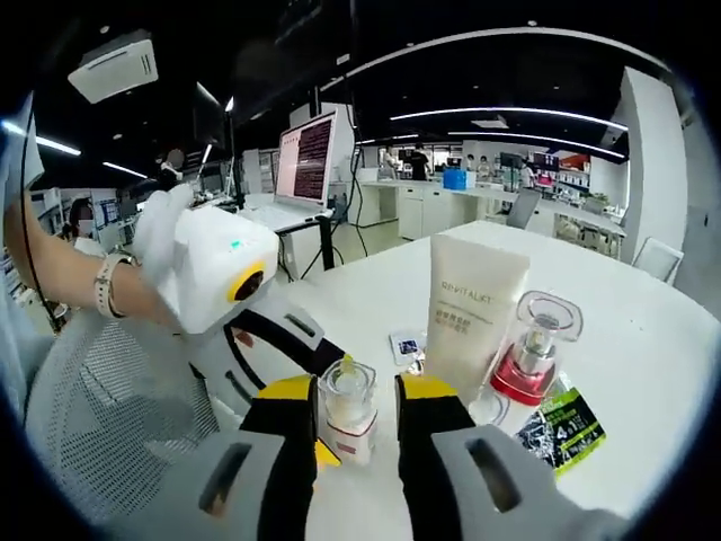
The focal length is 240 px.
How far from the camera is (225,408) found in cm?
20.8

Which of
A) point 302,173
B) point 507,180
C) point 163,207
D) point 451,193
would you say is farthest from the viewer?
point 507,180

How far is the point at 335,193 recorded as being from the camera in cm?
402.1

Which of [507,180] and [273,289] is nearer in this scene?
[273,289]

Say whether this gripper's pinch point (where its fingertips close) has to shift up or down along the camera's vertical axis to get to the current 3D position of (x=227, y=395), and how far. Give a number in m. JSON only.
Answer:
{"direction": "down", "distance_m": 0.020}

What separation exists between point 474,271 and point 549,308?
0.046 m

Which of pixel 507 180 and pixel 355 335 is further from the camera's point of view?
pixel 507 180

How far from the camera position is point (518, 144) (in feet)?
12.852

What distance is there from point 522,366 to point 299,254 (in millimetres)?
2042

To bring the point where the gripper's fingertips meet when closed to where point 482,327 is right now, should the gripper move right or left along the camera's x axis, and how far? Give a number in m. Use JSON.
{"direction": "right", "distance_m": 0.056}

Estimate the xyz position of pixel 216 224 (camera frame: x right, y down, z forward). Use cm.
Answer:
(-7.3, -2.3, 10.6)

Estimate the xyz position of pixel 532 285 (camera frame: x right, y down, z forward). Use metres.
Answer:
(0.386, 0.035, 0.423)

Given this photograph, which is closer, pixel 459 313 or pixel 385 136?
pixel 459 313

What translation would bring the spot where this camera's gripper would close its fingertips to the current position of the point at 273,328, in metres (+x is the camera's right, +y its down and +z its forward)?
(-0.072, -0.013, 0.032)

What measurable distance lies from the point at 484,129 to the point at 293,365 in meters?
6.084

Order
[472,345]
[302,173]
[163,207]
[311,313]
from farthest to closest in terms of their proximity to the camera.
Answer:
[302,173]
[311,313]
[472,345]
[163,207]

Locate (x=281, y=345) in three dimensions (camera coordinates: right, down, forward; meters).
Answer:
(-0.057, 0.056, 0.163)

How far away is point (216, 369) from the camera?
0.117 metres

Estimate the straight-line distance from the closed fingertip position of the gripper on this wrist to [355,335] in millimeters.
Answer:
213

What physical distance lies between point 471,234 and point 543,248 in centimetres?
28.1

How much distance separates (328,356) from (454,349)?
9.1cm

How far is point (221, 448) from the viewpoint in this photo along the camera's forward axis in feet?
0.147

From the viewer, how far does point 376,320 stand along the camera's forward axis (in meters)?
0.366

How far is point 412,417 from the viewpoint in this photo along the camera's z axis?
70 millimetres

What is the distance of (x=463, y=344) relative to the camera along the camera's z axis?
0.124 m

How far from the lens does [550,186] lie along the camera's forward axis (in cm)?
326.1

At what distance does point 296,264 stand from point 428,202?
5.563 feet
